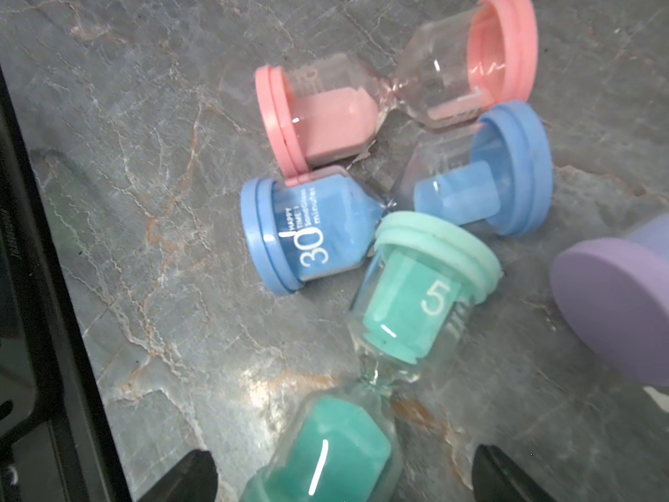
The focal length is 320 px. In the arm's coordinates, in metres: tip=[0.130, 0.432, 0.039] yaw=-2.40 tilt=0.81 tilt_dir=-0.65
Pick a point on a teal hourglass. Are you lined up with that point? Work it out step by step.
Teal hourglass: at (340, 466)
Going straight down, the gripper lands at: (346, 463)
Offset right in the picture ≈ -0.002 m
Offset up in the picture ≈ -0.001 m
Picture right, in the arm's axes = (cos(yaw), sin(yaw)) = (cos(-2.40), sin(-2.40)) = (-0.737, -0.675)
Picture up, in the arm's axes = (-sin(yaw), cos(yaw)) = (0.675, -0.737)
Move = offset right × picture right + offset up × picture up = -0.002 × (-0.737, -0.675) + (-0.001) × (0.675, -0.737) = (0.001, 0.002) m
Target = tip + move = (0.130, 0.432) + (0.001, 0.002) = (0.131, 0.434) m
Length of the move = √(0.001² + 0.002²) = 0.002 m
Lined up (within 0.02 m)? 0.002 < 0.02, so yes
